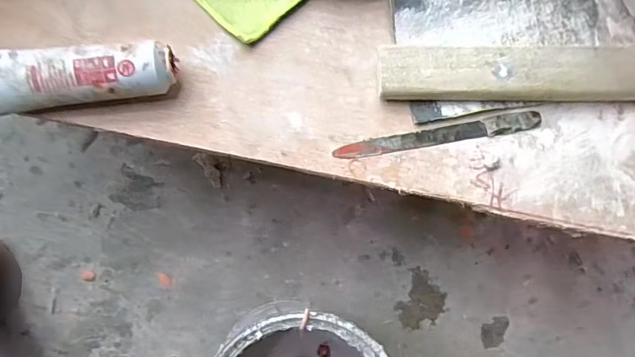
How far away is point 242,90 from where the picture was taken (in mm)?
328

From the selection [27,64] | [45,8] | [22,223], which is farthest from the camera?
[22,223]

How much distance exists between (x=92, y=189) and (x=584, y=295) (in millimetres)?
644

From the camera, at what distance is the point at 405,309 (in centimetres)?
56.6

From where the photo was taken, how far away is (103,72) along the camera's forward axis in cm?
28.8

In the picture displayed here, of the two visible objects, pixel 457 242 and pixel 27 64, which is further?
pixel 457 242

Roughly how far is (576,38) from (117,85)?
33.7cm

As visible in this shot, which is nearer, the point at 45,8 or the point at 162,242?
the point at 45,8

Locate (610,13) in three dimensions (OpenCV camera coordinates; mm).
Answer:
(223, -125, 362)

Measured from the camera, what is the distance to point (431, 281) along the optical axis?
1.882ft

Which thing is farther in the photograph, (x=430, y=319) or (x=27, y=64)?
(x=430, y=319)

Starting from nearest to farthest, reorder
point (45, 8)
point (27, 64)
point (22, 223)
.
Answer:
point (27, 64) → point (45, 8) → point (22, 223)

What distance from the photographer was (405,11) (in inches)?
13.22

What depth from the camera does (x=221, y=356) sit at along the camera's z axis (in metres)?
0.337

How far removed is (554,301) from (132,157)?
1.880ft

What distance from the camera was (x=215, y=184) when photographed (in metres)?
0.569

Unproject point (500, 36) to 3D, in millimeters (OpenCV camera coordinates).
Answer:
(136, -106, 350)

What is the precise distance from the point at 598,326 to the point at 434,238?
9.00 inches

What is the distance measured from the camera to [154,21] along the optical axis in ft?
1.103

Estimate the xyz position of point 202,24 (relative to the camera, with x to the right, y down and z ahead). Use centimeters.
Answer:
(-8.7, -11.5, 33.5)

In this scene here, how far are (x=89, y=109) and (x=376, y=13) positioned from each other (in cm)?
22.2

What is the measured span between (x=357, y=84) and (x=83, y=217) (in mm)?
402

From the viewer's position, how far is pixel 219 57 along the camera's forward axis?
0.332 metres
